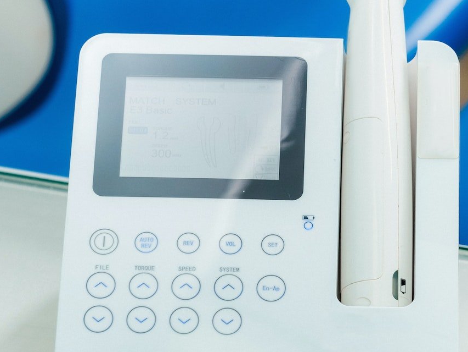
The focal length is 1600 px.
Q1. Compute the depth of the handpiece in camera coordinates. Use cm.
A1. 63.1 cm

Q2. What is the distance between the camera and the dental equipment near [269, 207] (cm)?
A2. 63.7 cm

